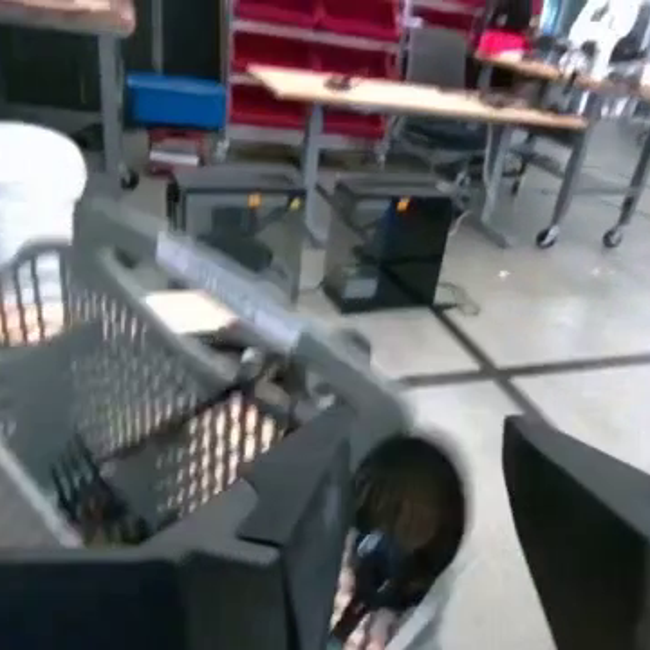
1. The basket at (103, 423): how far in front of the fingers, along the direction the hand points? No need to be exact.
21cm
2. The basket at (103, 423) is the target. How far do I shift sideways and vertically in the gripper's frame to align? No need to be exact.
left: 17cm; down: 12cm
